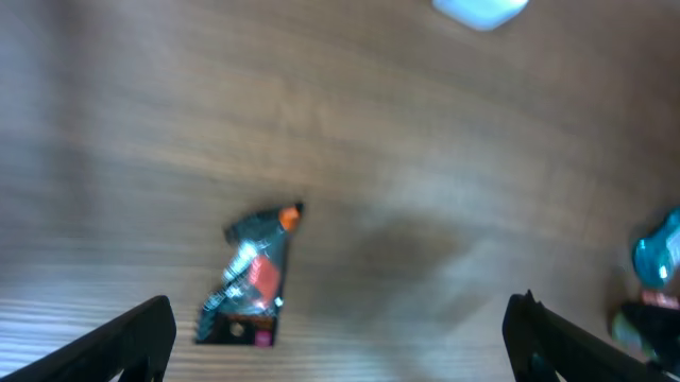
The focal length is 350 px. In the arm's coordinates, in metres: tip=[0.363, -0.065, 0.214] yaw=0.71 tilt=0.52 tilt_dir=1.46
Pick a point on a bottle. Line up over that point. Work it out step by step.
Bottle: at (482, 15)
Going straight down, the gripper lands at: (238, 200)
Offset right in the image ≈ 0.260 m
Offset up in the image ≈ 0.198 m
Image right, in the arm's axes = (cos(yaw), sin(yaw)) = (cos(0.71), sin(0.71)) = (0.758, 0.652)
Image up, in the arm's axes = (-sin(yaw), cos(yaw)) = (-0.652, 0.758)
Move = offset right × image right + offset up × image up = 0.260 × (0.758, 0.652) + 0.198 × (-0.652, 0.758) = (0.068, 0.320) m
New position = tip + move = (0.363, -0.065) + (0.068, 0.320) = (0.431, 0.255) m
Distance to move = √(0.068² + 0.320²) = 0.327 m
Lined up to begin with (within 0.02 m)? 0.327 ≥ 0.02, so no
